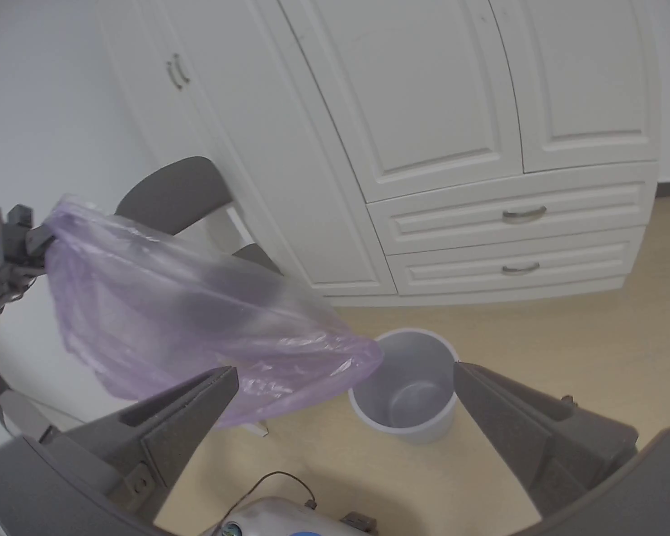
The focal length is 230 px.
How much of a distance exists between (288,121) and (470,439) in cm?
91.1

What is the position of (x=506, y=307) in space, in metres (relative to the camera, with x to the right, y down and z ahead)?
(0.563, 0.139, 0.662)

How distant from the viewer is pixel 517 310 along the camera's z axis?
0.635 m

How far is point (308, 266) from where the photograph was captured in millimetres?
888

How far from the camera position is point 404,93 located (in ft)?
1.312

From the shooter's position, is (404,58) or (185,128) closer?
(404,58)

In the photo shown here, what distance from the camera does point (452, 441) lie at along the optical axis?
463mm

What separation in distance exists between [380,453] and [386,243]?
1.912 feet

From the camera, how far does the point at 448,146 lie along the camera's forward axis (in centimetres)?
44.2

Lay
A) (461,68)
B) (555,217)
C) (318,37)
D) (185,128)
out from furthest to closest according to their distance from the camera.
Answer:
(185,128) > (555,217) > (318,37) > (461,68)

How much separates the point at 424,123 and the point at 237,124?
1.665ft

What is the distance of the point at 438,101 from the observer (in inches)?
15.22

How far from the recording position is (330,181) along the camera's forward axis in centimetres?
61.0

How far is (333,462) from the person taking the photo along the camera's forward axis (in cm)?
53.7

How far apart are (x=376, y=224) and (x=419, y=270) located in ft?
0.685

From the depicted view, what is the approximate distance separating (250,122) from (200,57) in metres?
0.261

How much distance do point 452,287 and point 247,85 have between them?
84.4 centimetres

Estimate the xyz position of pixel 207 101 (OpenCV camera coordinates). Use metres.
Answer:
(-0.385, -0.489, 0.547)

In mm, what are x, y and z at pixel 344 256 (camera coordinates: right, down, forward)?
(34, -40, 784)

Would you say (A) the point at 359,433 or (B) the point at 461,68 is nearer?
(B) the point at 461,68

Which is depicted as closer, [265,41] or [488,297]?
[265,41]

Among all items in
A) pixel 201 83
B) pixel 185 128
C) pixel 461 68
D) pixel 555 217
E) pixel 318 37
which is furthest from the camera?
pixel 185 128

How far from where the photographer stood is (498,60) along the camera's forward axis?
0.932ft
